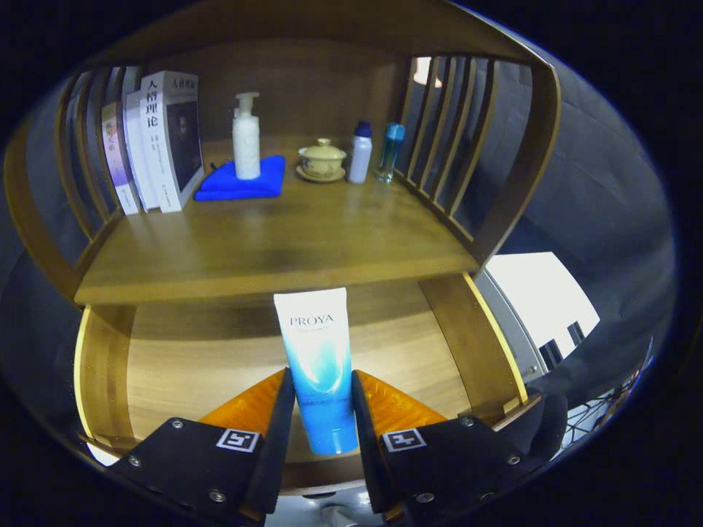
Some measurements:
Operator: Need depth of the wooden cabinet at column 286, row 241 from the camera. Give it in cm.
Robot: 27.4cm
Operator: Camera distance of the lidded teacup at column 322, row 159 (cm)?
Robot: 35.7cm
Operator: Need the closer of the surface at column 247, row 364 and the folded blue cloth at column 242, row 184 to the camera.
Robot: the surface at column 247, row 364
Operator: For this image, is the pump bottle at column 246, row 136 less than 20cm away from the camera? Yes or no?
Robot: no
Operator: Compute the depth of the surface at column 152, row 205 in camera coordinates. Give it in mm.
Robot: 267mm
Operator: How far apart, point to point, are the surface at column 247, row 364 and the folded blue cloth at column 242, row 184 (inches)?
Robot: 11.9in
